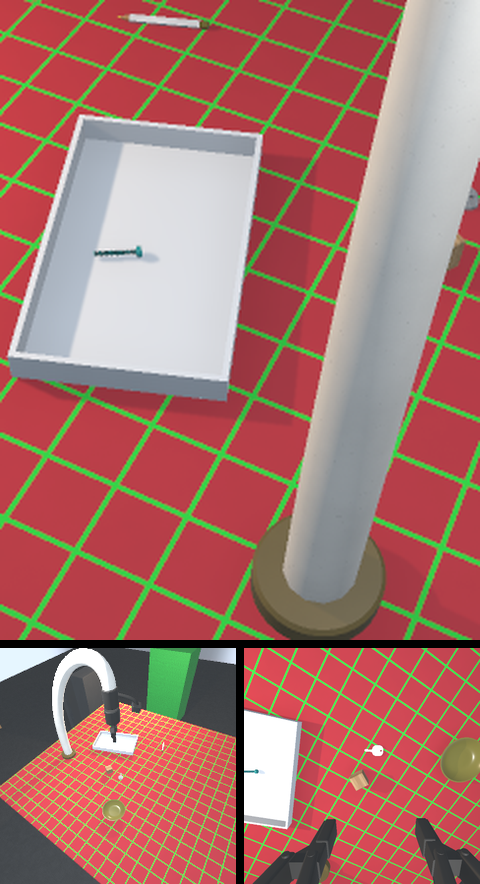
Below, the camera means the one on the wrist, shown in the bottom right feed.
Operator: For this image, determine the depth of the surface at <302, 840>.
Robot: 49.7 centimeters.
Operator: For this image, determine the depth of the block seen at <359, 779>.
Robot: 40.6 centimeters.
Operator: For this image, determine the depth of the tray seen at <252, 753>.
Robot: 43.1 centimeters.
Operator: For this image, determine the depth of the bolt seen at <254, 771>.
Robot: 43.3 centimeters.
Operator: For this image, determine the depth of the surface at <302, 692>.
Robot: 39.1 centimeters.
